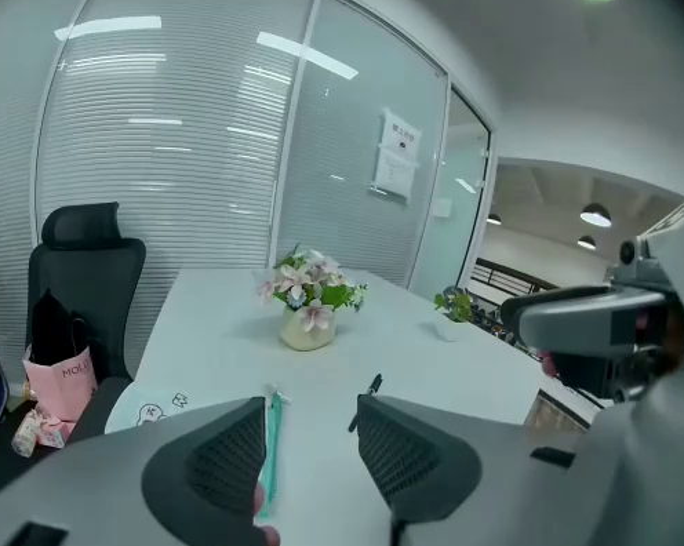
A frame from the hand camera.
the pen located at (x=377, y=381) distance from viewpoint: 34.4 cm.
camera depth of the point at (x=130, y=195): 55.0 cm.
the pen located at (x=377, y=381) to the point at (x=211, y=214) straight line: 86.1 cm.
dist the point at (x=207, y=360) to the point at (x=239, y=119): 93.1 cm.
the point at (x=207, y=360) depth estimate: 29.9 cm.
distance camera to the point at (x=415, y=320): 67.0 cm.
